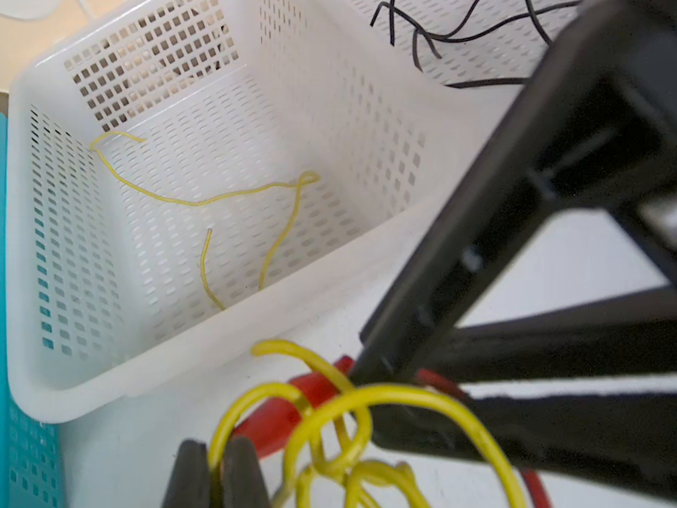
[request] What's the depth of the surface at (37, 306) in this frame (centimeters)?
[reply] I'd estimate 23.0 cm.
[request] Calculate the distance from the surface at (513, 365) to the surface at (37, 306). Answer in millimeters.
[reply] Just about 239 mm.
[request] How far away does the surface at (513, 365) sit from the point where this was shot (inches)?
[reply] It's roughly 4.5 in from the lens.
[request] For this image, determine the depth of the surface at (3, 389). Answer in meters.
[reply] Roughly 0.197 m.
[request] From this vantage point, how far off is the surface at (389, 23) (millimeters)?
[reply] That's 448 mm.
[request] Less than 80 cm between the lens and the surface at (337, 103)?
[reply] Yes
